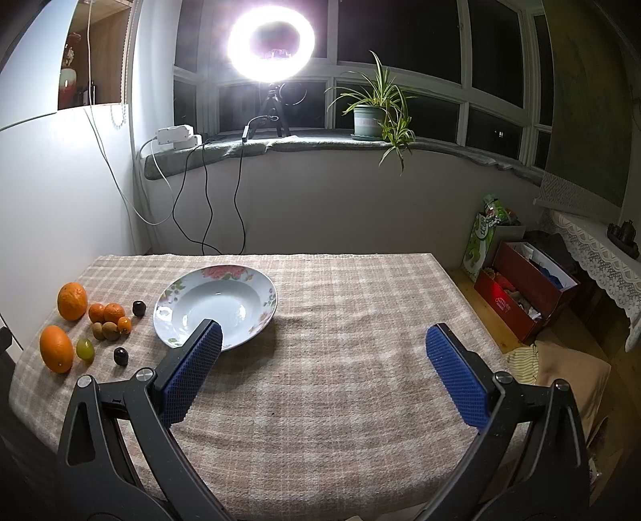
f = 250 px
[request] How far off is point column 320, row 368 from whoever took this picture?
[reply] 25.9 centimeters
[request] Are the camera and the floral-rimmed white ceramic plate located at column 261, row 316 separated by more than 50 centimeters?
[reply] no
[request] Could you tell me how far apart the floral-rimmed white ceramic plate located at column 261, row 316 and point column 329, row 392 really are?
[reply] 13.1 centimeters
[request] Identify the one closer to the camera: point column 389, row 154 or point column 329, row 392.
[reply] point column 329, row 392
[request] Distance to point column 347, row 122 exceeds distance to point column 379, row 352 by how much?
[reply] 100.4 centimeters
